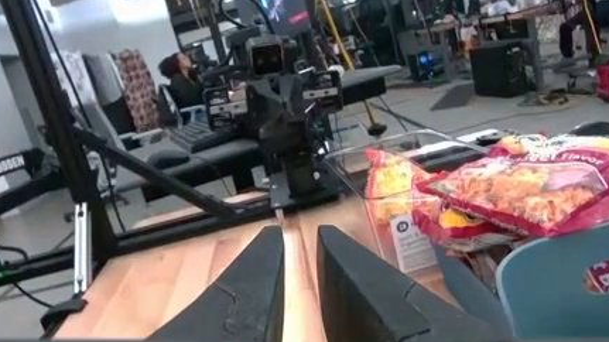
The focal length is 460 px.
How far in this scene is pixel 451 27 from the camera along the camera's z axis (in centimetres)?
545.0

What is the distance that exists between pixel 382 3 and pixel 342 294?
19.397 feet

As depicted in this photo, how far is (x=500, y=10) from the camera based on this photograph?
15.406 feet

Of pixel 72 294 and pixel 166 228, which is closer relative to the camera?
pixel 72 294

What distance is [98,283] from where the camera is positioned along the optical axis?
65.1cm

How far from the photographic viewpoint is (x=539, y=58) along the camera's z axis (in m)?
4.37

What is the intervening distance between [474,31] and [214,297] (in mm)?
5652

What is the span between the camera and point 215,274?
0.60 metres

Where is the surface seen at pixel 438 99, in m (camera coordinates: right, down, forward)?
(1.449, -0.781, 5.137)

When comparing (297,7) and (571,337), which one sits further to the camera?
(297,7)

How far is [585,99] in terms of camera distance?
12.937ft

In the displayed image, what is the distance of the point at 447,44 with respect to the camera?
561.8cm

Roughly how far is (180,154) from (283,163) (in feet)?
1.25

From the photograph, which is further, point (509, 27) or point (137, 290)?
point (509, 27)

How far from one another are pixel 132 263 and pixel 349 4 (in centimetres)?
537.6

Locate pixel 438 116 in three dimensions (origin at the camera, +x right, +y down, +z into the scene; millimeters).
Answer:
(1257, -517, 4459)

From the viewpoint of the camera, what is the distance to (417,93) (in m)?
5.61

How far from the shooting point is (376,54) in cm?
570.1

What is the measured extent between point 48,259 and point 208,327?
0.80 meters

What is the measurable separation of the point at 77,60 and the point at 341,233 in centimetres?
590.1

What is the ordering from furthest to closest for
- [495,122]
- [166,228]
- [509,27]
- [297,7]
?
[509,27] > [495,122] > [297,7] > [166,228]

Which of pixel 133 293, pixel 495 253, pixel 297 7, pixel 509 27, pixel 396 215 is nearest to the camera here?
pixel 495 253

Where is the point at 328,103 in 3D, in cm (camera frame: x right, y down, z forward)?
(3.2, -9.4, 64.4)
